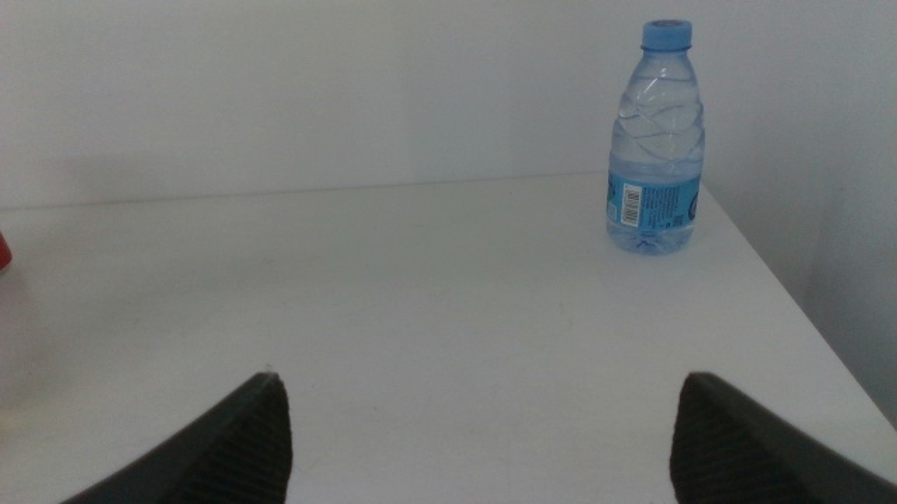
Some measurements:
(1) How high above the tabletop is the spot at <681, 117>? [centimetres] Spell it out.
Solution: Eleven centimetres.
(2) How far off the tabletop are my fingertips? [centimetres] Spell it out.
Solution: Seventeen centimetres.
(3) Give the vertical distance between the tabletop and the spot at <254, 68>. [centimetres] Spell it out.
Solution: Twelve centimetres.
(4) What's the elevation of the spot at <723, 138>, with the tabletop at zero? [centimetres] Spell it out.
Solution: Three centimetres.
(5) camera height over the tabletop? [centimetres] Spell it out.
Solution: Twenty-six centimetres.
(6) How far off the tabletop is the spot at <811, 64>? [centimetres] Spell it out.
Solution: Ten centimetres.
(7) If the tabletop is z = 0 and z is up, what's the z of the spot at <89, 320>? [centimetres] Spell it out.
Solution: Zero centimetres.
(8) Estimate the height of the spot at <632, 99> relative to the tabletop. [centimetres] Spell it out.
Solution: Twelve centimetres.
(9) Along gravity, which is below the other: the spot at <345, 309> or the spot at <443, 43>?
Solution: The spot at <345, 309>.
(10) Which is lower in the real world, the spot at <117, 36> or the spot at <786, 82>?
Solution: The spot at <786, 82>.
